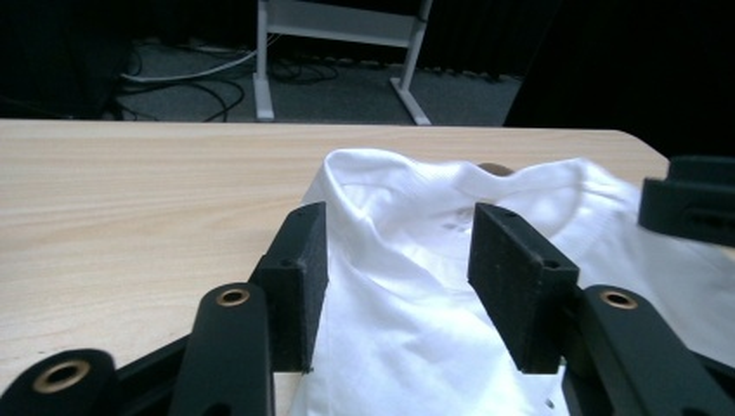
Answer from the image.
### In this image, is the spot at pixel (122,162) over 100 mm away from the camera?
yes

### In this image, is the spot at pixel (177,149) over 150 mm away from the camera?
yes

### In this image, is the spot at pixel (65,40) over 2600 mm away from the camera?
no

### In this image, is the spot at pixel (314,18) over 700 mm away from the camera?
yes

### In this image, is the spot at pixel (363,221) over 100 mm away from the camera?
yes

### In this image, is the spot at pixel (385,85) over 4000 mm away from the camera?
no

